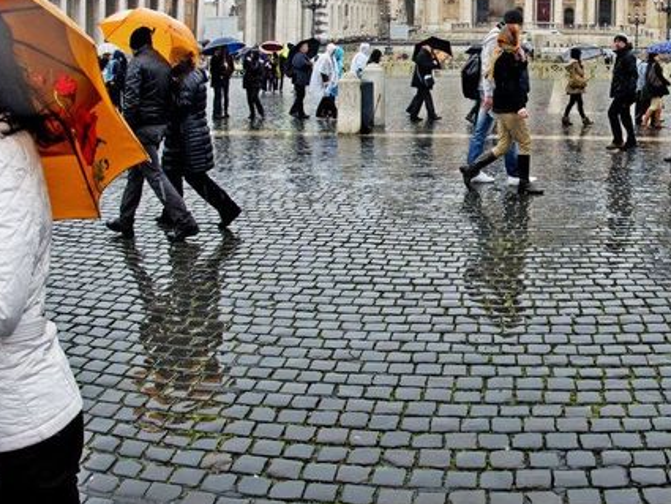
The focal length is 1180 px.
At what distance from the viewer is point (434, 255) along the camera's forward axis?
28.0 feet

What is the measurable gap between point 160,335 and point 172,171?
3.57 m

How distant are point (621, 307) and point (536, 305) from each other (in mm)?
507

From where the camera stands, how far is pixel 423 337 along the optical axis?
6.29 meters

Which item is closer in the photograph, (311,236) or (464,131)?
(311,236)

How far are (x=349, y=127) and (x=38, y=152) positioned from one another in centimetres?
1617

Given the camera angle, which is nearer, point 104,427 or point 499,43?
point 104,427

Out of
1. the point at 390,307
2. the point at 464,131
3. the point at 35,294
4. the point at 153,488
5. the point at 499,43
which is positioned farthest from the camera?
the point at 464,131

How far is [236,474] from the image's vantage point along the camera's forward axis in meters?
4.55

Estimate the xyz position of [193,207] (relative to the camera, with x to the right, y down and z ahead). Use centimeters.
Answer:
(-130, -42, 1126)

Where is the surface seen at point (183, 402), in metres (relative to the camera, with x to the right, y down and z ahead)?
(-0.66, 0.66, 5.38)

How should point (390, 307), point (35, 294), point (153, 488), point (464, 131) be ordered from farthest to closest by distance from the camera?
point (464, 131) > point (390, 307) > point (153, 488) > point (35, 294)

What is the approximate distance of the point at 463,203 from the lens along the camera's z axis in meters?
11.1

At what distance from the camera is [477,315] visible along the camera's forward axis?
6729 millimetres

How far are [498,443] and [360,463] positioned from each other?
0.58 metres

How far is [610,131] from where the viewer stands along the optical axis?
20.3 meters

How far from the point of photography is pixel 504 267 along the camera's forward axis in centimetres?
805

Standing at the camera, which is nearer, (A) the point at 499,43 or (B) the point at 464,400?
(B) the point at 464,400

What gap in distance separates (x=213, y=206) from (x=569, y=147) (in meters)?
8.36

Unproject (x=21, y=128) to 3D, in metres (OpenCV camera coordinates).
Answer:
(-0.72, -0.29, 2.86)

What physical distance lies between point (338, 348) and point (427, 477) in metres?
1.78

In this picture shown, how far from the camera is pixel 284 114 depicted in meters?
24.6

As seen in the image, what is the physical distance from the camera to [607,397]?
5.23 metres
